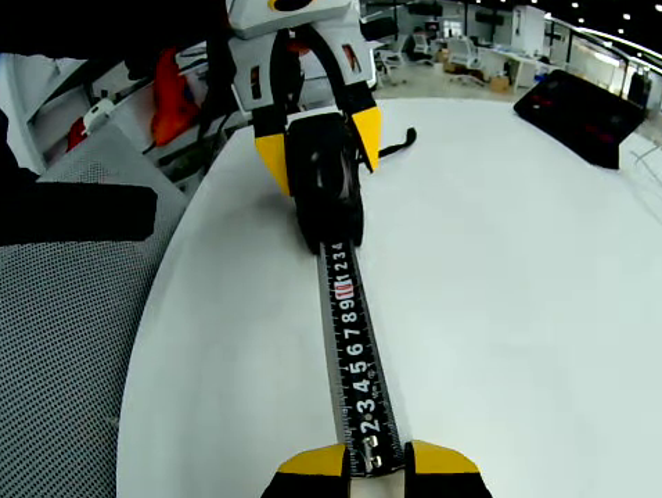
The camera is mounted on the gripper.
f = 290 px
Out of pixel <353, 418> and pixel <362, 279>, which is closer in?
pixel <353, 418>
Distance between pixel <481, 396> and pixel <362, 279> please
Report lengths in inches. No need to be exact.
about 4 inches
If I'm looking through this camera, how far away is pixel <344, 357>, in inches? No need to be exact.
about 5 inches
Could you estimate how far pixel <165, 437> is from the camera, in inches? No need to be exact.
about 5 inches
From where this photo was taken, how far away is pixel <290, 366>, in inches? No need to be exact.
about 6 inches
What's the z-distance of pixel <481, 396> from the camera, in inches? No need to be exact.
about 5 inches
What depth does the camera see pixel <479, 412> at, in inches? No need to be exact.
about 4 inches
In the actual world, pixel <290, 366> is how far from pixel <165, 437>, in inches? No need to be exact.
about 4 inches
